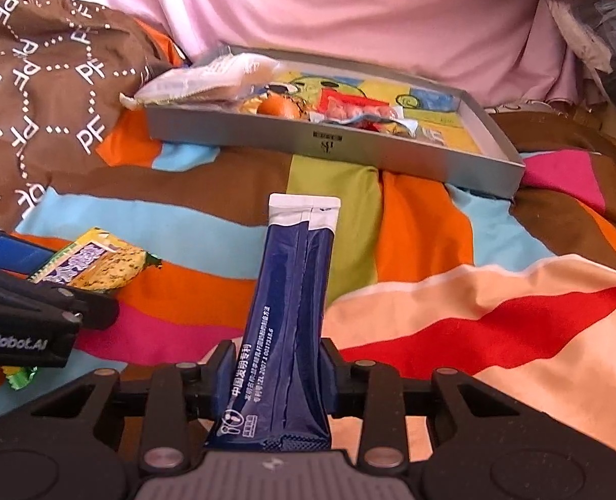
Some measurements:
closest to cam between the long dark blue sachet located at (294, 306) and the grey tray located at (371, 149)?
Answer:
It looks like the long dark blue sachet is nearer.
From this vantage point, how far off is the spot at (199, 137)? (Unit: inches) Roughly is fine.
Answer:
12 in from the camera.
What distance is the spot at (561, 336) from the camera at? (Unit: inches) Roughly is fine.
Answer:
Around 7 in.
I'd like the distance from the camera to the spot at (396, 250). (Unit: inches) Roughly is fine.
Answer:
About 10 in from the camera.
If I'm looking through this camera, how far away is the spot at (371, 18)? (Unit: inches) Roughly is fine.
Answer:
Looks like 18 in.
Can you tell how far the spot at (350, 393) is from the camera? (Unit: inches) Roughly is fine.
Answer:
It's 4 in away.
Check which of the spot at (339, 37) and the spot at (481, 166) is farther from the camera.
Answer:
It's the spot at (339, 37).
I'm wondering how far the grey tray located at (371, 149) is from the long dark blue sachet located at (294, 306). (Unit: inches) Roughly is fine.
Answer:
About 8 in apart.
